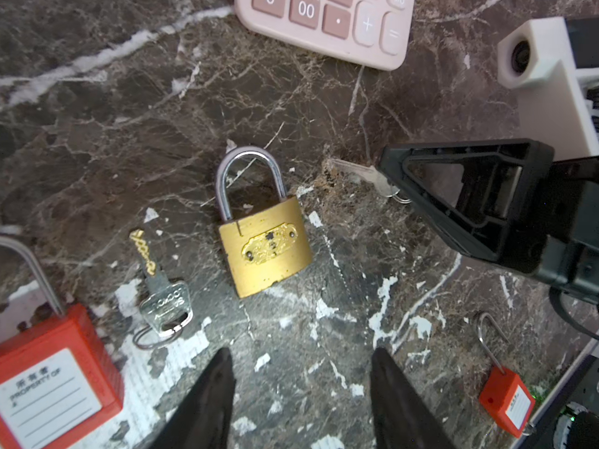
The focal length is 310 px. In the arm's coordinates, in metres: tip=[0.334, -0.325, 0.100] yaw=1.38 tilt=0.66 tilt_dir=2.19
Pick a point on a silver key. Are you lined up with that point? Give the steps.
Silver key: pixel (363, 175)
Spot straight below the gripper: (219, 283)
Gap right in the picture ≈ 0.091 m
Gap up in the picture ≈ 0.058 m
Picture right, in the arm's axes = (cos(yaw), sin(yaw)) = (cos(1.38), sin(1.38)) = (0.190, 0.982)
Picture up, in the arm's axes = (-sin(yaw), cos(yaw)) = (-0.982, 0.190)
Move = gap right · picture right + gap up · picture up = 0.091 · (0.190, 0.982) + 0.058 · (-0.982, 0.190) = (-0.040, 0.100) m
New position = tip + move = (0.334, -0.325) + (-0.040, 0.100) = (0.294, -0.225) m
Distance to move = √((-0.040)² + 0.100²) = 0.108 m
Lined up (within 0.02 m)? 0.108 ≥ 0.02, so no
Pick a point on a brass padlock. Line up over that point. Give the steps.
Brass padlock: pixel (264, 242)
Spot straight below the gripper: (219, 283)
Gap right in the picture ≈ 0.020 m
Gap up in the picture ≈ 0.023 m
Picture right, in the arm's axes = (cos(yaw), sin(yaw)) = (cos(1.38), sin(1.38)) = (0.190, 0.982)
Picture up, in the arm's axes = (-sin(yaw), cos(yaw)) = (-0.982, 0.190)
Move = gap right · picture right + gap up · picture up = 0.020 · (0.190, 0.982) + 0.023 · (-0.982, 0.190) = (-0.019, 0.024) m
New position = tip + move = (0.334, -0.325) + (-0.019, 0.024) = (0.315, -0.301) m
Distance to move = √((-0.019)² + 0.024²) = 0.031 m
Lined up before the move (within 0.02 m)? 0.031 ≥ 0.02, so no
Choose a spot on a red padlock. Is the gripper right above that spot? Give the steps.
Red padlock: pixel (40, 386)
Spot straight below the gripper: (219, 283)
Gap right in the picture ≈ -0.075 m
Gap up in the picture ≈ -0.022 m
Picture right, in the arm's axes = (cos(yaw), sin(yaw)) = (cos(1.38), sin(1.38)) = (0.190, 0.982)
Picture up, in the arm's axes = (-sin(yaw), cos(yaw)) = (-0.982, 0.190)
Move = gap right · picture right + gap up · picture up = -0.075 · (0.190, 0.982) + (-0.022) · (-0.982, 0.190) = (0.007, -0.078) m
New position = tip + move = (0.334, -0.325) + (0.007, -0.078) = (0.341, -0.403) m
Distance to move = √(0.007² + (-0.078)²) = 0.078 m
Lined up (within 0.02 m)? 0.078 ≥ 0.02, so no
